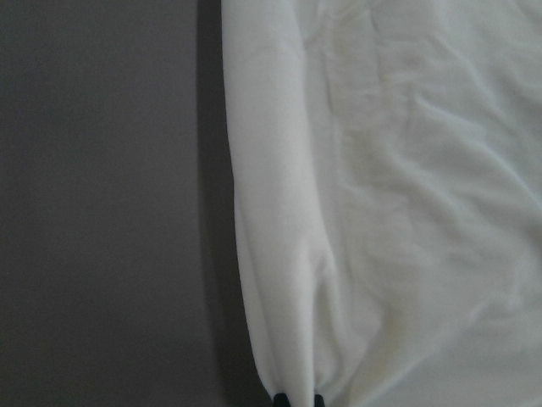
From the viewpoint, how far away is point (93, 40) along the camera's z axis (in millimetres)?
169

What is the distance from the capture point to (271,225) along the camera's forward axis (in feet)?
0.485

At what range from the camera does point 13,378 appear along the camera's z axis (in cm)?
13.9

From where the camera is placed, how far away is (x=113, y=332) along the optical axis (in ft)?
0.488

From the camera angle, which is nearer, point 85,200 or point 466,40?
point 85,200

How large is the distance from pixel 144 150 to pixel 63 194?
0.035 metres

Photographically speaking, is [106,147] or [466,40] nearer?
[106,147]

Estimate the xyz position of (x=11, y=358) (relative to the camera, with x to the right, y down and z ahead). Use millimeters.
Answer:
(-93, 55, 140)

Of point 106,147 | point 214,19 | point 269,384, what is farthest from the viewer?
point 214,19

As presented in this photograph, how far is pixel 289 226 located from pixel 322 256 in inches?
0.73

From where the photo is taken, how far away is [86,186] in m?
0.157

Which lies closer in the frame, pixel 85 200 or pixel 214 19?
pixel 85 200

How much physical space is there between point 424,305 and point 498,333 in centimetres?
3.5

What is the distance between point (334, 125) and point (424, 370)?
0.352 feet

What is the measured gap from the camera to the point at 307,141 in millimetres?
167

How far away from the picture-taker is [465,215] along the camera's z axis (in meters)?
0.170

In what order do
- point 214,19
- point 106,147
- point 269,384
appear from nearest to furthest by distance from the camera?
point 269,384 → point 106,147 → point 214,19

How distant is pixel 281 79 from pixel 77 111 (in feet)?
0.280

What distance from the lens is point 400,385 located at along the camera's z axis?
15.1 cm

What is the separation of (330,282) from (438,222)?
0.055 metres

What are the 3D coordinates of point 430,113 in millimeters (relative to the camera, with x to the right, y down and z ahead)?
(72, -42, 178)

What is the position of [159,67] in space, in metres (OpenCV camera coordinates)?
(-0.049, -0.060, 0.172)

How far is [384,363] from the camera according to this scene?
0.492ft
